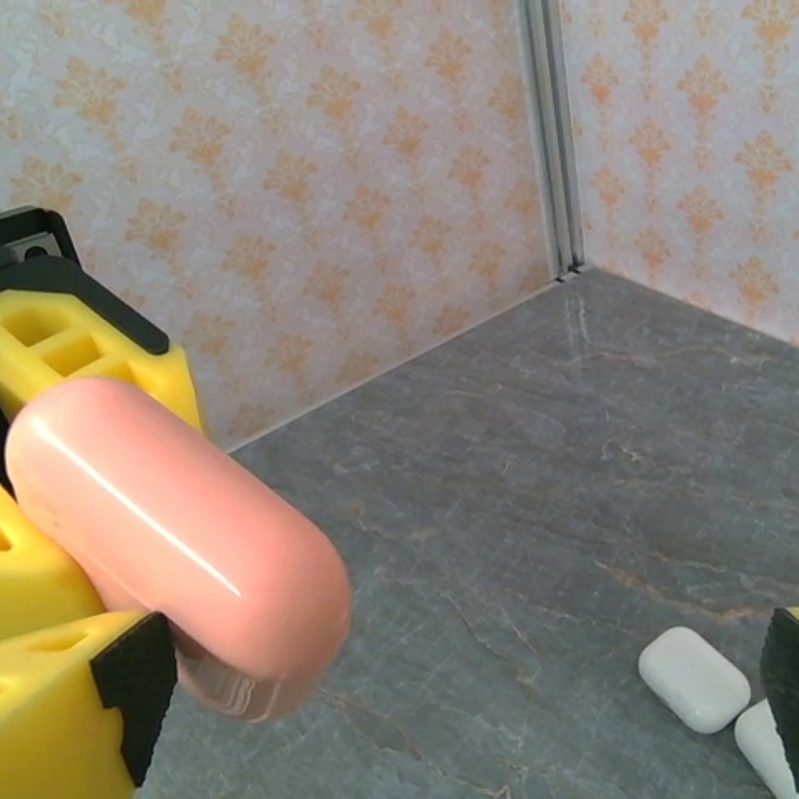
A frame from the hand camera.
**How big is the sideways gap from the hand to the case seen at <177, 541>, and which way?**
Should be 39 millimeters to the left.

